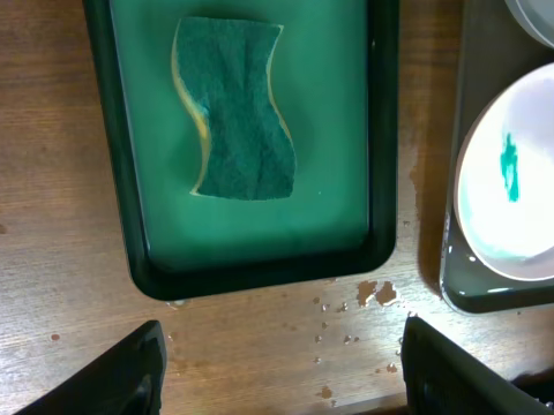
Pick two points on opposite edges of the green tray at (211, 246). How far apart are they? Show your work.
Real span ≈ 18.9 cm
Edge pixels: (111, 149), (396, 149)
Apparent span = 396 - 111 = 285 px
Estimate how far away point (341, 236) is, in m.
0.306
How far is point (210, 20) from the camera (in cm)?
22.8
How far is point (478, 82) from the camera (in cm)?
30.2
